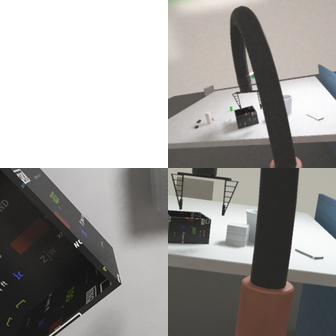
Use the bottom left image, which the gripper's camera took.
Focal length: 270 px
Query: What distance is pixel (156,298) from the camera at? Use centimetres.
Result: 24.0 centimetres
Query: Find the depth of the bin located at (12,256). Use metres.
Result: 0.224 metres
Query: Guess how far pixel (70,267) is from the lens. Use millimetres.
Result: 227 millimetres
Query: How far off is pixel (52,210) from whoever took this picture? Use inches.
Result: 5.9 inches
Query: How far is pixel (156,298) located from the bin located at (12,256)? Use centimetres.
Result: 13.3 centimetres
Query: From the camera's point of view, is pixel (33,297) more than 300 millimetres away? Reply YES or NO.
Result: NO
